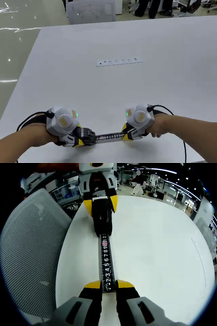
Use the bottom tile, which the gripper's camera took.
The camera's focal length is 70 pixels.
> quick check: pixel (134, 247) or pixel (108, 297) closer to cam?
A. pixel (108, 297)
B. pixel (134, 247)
A.
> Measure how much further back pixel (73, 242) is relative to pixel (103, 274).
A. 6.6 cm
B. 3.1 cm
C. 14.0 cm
A.
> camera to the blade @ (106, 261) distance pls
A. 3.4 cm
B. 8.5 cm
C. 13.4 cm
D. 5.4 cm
C.
